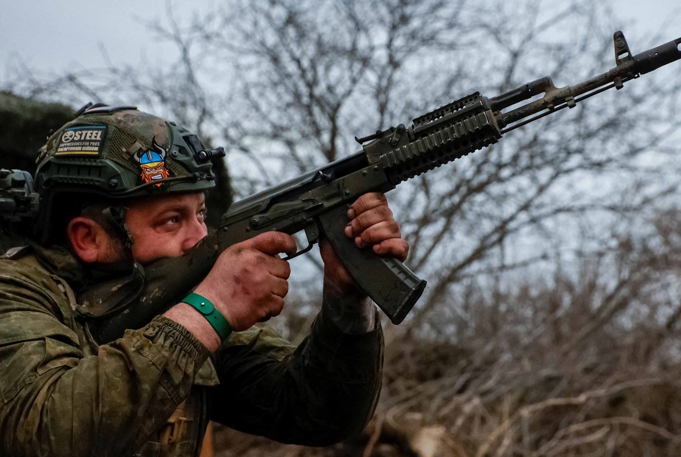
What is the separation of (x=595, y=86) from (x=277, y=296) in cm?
113

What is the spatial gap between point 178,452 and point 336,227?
834 millimetres

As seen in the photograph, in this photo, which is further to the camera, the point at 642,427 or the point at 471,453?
the point at 642,427

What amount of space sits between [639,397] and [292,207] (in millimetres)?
7903

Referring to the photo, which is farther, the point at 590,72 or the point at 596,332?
the point at 596,332

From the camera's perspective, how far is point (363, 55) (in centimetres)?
849

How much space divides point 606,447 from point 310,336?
20.2ft

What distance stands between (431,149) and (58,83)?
5480 mm

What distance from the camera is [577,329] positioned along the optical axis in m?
10.2

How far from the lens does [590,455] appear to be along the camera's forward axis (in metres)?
7.81

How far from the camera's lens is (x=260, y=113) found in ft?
28.4

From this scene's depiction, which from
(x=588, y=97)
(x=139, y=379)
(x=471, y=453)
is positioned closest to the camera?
(x=139, y=379)

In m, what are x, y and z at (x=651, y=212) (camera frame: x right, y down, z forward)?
(3.38, -0.18, 9.78)

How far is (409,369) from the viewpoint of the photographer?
29.4 ft

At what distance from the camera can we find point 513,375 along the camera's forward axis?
8.83m

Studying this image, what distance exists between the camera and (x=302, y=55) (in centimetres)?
857

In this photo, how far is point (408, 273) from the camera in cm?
272

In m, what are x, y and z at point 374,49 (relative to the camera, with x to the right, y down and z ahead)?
(0.31, -1.66, 8.50)

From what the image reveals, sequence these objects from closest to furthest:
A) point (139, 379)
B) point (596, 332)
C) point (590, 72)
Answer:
point (139, 379)
point (590, 72)
point (596, 332)

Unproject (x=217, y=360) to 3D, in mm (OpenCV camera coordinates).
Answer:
(-411, 441, 3136)

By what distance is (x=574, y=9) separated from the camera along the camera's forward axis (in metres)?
8.77

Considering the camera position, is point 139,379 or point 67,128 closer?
point 139,379

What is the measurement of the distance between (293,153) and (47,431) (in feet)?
21.8
